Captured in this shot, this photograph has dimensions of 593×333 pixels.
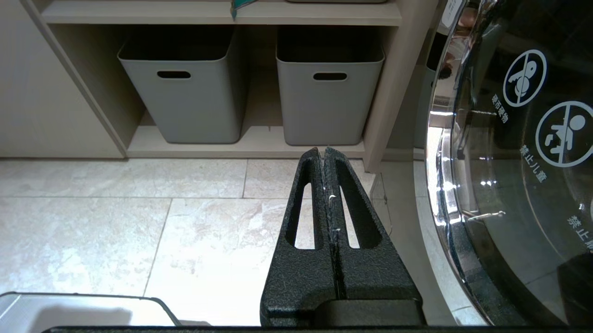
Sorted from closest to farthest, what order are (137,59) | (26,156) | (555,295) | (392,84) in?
(555,295)
(392,84)
(137,59)
(26,156)

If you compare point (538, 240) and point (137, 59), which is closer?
point (538, 240)

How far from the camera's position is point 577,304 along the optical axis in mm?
248

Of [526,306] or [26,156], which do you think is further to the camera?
[26,156]

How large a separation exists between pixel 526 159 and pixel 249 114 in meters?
0.848

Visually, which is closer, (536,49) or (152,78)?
(536,49)

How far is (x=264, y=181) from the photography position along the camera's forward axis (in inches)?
35.57

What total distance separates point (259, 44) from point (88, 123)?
24.04 inches

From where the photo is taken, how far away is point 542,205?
276 millimetres

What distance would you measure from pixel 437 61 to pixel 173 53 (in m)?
0.809

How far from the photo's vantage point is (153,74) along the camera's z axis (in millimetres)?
718

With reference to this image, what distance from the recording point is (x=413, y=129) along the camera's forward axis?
568 millimetres

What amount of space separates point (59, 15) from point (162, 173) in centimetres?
45.9

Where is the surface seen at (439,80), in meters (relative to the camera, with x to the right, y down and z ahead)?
(0.200, -0.122, 0.419)

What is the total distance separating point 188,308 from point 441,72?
686mm

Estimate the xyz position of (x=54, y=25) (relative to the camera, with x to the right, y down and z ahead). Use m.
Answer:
(-0.511, -0.300, 0.631)

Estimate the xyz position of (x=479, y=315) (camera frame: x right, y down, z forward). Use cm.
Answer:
(19.8, 16.0, 32.2)

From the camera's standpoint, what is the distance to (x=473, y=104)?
37.2cm

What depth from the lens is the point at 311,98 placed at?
77.4 centimetres

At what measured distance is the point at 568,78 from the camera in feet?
0.796

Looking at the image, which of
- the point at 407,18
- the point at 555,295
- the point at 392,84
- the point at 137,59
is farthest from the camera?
the point at 137,59

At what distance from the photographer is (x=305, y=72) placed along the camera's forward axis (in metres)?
0.708

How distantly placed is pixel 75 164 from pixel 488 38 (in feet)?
3.580
